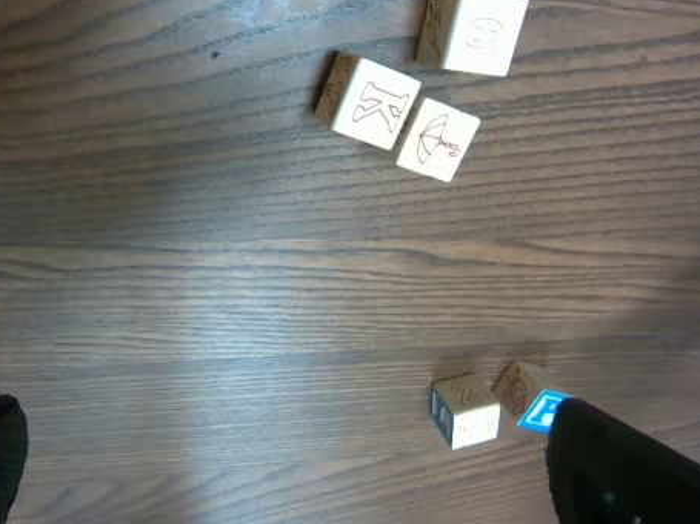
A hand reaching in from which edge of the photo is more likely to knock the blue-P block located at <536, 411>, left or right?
Right.

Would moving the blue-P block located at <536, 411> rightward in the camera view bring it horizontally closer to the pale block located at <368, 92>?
No.

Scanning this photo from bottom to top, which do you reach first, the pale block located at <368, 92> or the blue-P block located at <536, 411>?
The blue-P block.

